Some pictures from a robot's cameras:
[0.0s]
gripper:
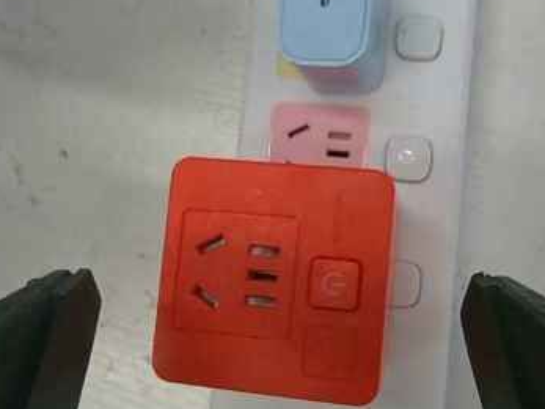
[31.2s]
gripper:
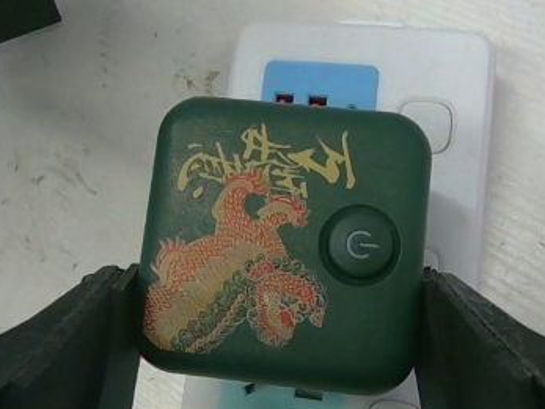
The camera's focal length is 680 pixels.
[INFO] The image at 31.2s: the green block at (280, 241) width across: 5.3 cm.
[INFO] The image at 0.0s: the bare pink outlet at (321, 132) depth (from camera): 23.5 cm.
